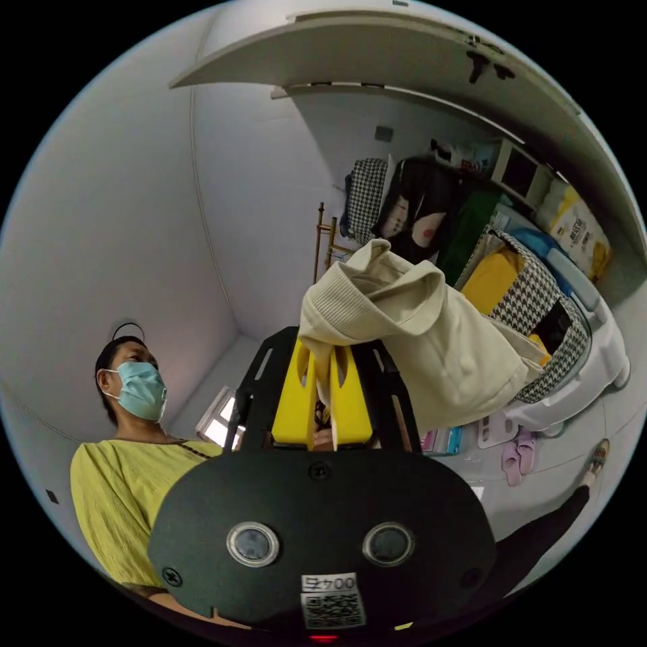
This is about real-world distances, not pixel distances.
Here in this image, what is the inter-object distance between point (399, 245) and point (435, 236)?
0.293 metres

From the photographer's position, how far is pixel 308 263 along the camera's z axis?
9.354 ft

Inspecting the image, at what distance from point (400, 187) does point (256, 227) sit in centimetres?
237.5

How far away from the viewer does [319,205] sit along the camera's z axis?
206.3 centimetres

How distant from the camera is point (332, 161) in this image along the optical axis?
1591 mm

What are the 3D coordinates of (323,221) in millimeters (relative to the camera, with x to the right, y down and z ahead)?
(-22, -1375, 2196)

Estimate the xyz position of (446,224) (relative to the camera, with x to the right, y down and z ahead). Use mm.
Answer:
(842, -724, 1039)

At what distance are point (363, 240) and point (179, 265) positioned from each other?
332.2cm

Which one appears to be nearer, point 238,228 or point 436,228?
point 436,228

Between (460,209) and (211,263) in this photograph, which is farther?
(211,263)

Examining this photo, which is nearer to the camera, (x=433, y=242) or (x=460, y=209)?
(x=460, y=209)

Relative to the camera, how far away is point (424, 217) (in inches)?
41.66

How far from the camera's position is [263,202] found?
227.1 centimetres

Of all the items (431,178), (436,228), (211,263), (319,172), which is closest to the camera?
(431,178)

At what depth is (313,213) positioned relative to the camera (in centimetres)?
218.2

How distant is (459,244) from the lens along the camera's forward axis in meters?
0.997

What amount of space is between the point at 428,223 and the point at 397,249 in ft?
1.078

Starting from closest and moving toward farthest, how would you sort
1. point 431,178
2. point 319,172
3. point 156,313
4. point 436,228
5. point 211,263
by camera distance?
point 431,178 < point 436,228 < point 319,172 < point 156,313 < point 211,263

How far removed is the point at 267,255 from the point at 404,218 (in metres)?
2.496

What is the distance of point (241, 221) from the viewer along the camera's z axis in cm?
263.3

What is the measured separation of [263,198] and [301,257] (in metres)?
1.061

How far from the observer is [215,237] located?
121.98 inches

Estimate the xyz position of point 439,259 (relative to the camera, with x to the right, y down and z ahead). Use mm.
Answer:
(859, -523, 1224)
